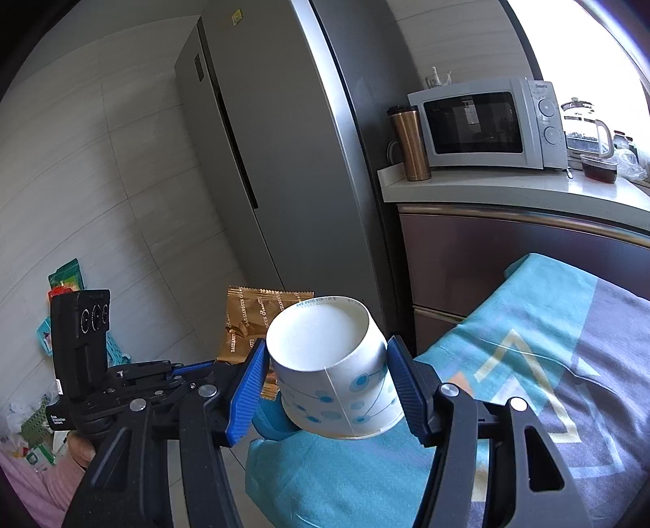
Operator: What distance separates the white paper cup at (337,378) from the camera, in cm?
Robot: 10 cm
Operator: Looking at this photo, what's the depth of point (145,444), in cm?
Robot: 5 cm
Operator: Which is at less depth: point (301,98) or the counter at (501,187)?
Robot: the counter at (501,187)
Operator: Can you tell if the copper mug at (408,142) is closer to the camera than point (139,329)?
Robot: yes
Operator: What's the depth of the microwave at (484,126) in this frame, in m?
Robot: 0.46 m
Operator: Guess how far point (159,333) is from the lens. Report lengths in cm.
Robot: 103 cm
